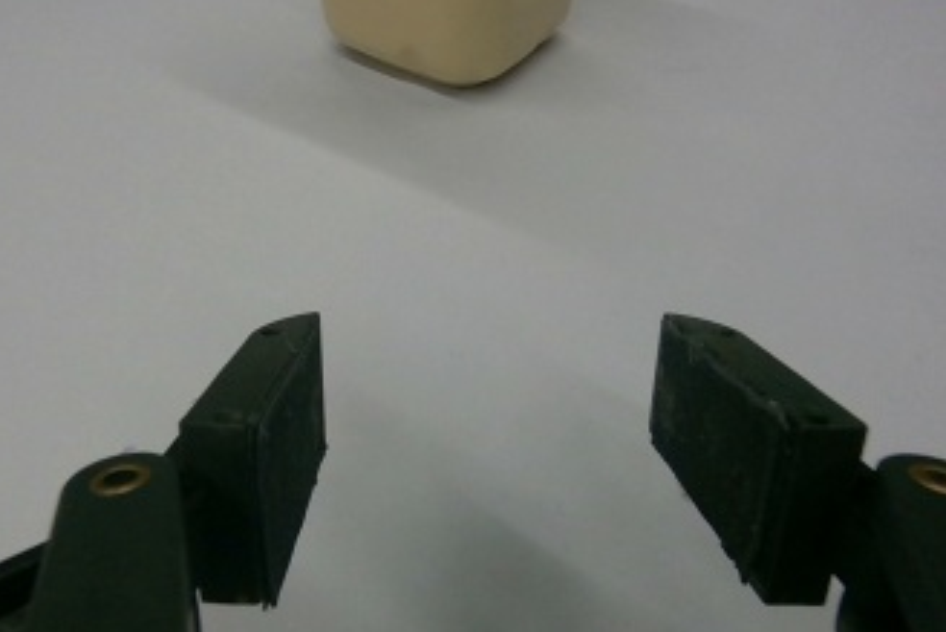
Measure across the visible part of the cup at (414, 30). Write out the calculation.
Physical size ≈ 8.9 cm
Endpoints: (330, 30), (558, 30)
Size in the image = 558 - 330 = 228 px
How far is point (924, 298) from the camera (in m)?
0.173
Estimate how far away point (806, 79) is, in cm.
24.9
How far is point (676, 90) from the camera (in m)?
0.242
